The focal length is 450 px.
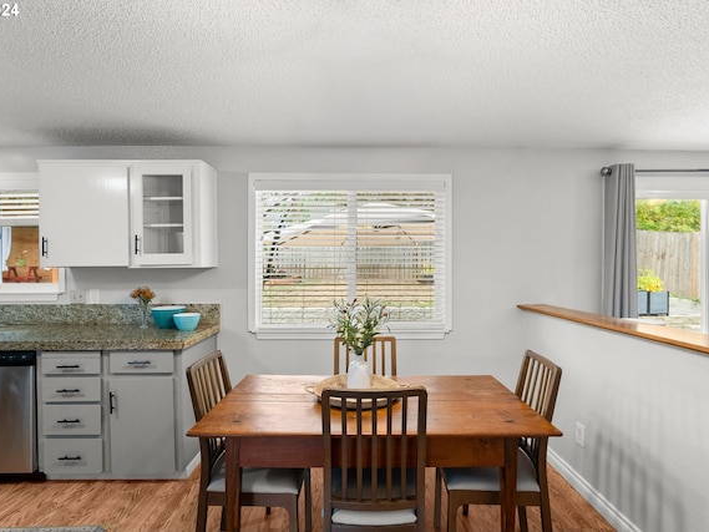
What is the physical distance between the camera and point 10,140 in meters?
3.57

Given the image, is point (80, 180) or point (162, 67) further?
point (80, 180)

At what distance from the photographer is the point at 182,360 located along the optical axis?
304cm

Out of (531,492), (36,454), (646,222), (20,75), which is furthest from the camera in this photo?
(646,222)

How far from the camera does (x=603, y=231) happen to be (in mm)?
3714

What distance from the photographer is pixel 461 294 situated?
375 centimetres

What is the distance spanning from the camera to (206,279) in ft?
12.3

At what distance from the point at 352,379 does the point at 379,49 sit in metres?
1.54

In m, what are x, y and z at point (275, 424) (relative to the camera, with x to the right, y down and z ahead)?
(-0.33, 0.66, 1.87)

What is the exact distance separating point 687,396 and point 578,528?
1.02 metres

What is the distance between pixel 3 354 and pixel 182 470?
1.40m

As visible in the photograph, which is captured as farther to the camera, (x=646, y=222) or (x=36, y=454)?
(x=646, y=222)

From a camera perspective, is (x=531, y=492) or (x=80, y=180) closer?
(x=531, y=492)

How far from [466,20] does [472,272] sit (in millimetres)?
2306

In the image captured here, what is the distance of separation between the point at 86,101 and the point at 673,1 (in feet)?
9.86

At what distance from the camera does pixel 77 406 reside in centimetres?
300

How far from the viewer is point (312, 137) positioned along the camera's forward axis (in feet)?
11.3

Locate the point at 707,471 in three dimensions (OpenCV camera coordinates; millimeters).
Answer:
(1446, 843, 1802)

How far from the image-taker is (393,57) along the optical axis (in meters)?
2.11

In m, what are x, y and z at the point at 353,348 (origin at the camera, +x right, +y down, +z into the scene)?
(-0.01, 0.39, 2.12)

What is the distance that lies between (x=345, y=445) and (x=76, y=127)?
9.89 ft

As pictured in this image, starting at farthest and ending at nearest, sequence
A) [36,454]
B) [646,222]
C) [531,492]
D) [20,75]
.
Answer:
[646,222] → [36,454] → [20,75] → [531,492]

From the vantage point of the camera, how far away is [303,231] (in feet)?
12.2
